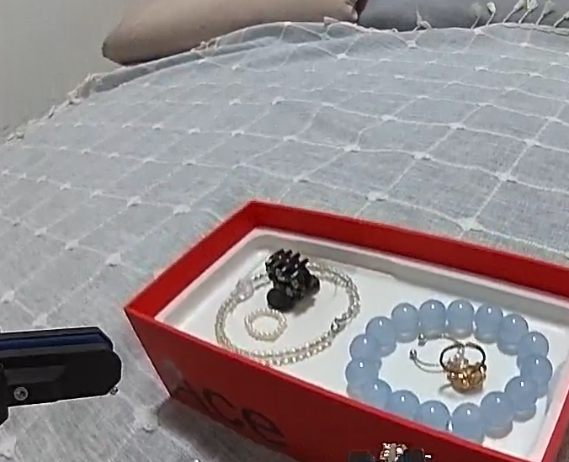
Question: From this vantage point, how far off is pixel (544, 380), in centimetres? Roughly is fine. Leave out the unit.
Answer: 15

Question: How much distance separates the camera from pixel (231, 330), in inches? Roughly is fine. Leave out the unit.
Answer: 9

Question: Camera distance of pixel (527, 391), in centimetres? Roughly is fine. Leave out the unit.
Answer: 15

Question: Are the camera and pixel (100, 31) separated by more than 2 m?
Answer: Nope

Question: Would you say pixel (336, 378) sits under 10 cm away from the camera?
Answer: Nope

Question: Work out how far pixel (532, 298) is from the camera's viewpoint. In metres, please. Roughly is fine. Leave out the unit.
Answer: 0.18

